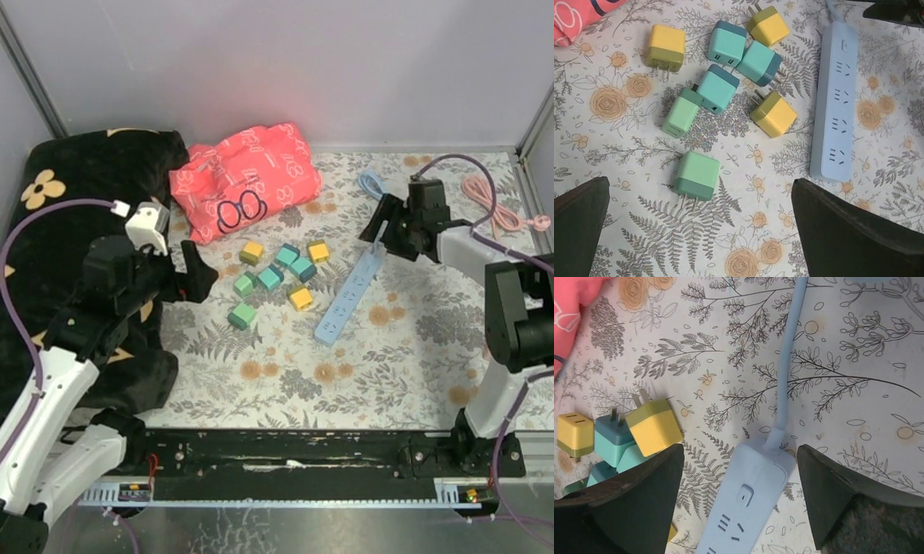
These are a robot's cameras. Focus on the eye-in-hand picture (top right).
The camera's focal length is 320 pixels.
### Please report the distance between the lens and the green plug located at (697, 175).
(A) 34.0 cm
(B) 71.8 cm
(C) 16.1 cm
A

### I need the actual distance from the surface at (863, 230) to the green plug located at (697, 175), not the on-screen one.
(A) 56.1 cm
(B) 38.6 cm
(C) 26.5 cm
C

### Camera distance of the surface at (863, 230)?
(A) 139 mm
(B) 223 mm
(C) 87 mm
C

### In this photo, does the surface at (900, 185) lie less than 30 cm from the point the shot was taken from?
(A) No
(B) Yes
A

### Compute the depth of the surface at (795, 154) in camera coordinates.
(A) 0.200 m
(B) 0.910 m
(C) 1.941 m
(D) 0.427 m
D

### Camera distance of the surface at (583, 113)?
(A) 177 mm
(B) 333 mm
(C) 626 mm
B

